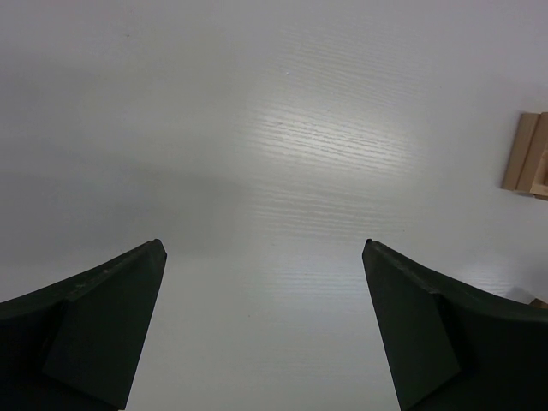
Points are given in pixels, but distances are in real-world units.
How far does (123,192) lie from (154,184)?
24 mm

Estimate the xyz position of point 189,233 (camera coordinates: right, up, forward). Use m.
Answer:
(-0.072, -0.022, 0.276)

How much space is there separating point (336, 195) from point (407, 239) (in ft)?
0.29

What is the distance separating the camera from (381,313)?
0.417 ft

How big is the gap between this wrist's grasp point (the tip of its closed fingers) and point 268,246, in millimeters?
146

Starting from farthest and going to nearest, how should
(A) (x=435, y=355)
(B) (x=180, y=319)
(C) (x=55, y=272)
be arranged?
(B) (x=180, y=319) > (C) (x=55, y=272) > (A) (x=435, y=355)

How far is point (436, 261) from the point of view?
1.114 feet

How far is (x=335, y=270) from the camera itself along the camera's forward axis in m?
0.32

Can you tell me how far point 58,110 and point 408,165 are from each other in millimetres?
286

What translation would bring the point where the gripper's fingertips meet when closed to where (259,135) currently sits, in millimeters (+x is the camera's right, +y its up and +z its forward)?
(-8, 75, 121)

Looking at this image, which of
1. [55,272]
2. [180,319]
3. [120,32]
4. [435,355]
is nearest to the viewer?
[435,355]

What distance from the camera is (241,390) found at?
1.058ft

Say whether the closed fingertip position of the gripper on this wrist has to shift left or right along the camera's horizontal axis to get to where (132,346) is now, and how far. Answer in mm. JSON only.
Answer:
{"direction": "left", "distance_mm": 45}

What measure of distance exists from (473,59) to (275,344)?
0.32 metres

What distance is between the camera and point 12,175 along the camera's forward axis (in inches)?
9.32

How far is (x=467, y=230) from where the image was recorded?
339 millimetres

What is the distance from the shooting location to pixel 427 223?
0.33m

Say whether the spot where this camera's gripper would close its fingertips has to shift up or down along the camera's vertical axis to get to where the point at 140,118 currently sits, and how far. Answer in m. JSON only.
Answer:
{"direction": "up", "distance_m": 0.083}

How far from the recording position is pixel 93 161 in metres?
0.25

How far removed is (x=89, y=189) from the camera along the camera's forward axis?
0.822 ft

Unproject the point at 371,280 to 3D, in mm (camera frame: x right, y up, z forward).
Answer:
(39, -31, 139)

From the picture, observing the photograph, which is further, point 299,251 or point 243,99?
point 299,251

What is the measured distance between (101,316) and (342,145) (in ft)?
0.77

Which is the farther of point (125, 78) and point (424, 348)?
point (125, 78)

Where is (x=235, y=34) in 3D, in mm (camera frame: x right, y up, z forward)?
(-32, 128, 248)

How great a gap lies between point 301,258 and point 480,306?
23.3 cm
